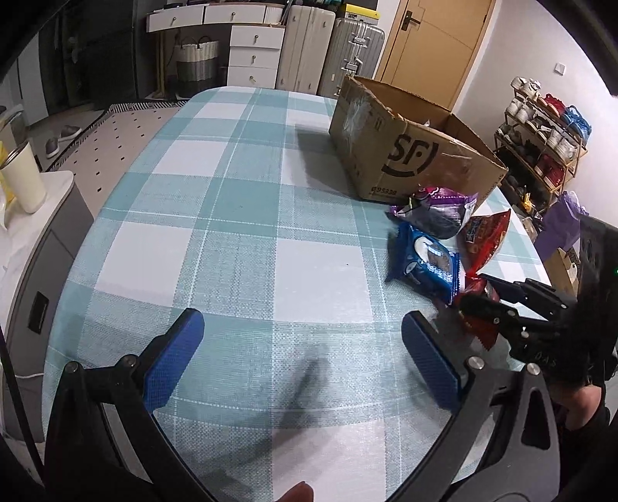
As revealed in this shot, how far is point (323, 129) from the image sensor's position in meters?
0.351

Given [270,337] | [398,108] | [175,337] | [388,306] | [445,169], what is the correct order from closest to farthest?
[175,337]
[270,337]
[388,306]
[445,169]
[398,108]

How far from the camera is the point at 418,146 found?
0.197 metres

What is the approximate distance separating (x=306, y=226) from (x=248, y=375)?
0.139m

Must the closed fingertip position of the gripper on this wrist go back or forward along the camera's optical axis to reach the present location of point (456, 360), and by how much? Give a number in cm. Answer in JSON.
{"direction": "back", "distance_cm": 6.5}

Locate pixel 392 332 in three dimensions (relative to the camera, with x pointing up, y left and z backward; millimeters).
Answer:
(-71, -72, -171)

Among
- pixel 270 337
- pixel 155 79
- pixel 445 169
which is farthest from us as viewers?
pixel 155 79

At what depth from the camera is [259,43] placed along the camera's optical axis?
1101 mm

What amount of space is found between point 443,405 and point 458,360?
0.058 ft

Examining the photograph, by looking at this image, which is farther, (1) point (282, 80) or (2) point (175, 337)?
(1) point (282, 80)

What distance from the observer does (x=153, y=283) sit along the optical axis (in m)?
0.157

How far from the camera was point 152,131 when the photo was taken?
3.376 ft

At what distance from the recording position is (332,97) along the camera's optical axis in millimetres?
1442

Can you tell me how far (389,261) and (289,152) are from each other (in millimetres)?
183

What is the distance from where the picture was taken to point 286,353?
0.149m

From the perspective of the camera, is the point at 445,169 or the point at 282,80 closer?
the point at 445,169

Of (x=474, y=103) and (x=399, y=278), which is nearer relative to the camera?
(x=399, y=278)

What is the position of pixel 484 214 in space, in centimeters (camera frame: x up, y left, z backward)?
(5.0, -30.8, -31.5)

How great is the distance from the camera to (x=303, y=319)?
167 mm

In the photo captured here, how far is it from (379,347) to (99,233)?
26.8cm

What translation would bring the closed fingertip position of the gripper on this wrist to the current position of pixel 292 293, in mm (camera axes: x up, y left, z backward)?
(-3, 7, -47)

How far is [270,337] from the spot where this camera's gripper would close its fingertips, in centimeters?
4.3

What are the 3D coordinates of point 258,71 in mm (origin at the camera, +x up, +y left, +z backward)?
(1152, 292, -1277)

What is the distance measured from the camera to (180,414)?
108 mm

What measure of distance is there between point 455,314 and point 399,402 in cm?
10.6

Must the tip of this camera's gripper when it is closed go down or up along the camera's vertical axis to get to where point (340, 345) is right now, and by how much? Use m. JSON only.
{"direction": "down", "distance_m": 0.038}

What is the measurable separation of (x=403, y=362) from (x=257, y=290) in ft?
0.413
